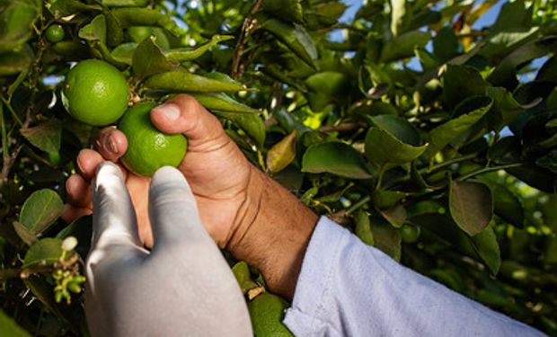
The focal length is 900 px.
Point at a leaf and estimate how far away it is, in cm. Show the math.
Position in the image: (189, 83)
Opposite edges: (146, 80), (244, 88)
Span in the image = sqrt((244 - 146)^2 + (88 - 80)^2) = 98 px
Real span ≈ 7.3 cm
Distance from the camera = focal length * real span / span in the image = 900 * 7.3 / 98 = 67.0 cm
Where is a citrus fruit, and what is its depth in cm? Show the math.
Position in the image: (148, 142)
Opposite edges: (126, 111), (174, 166)
Span in the image = sqrt((174 - 126)^2 + (166 - 111)^2) = 73 px
Real span ≈ 5.6 cm
Distance from the camera = focal length * real span / span in the image = 900 * 5.6 / 73 = 69.0 cm
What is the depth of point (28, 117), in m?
0.766
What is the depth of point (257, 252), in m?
0.805
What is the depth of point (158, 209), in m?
0.612
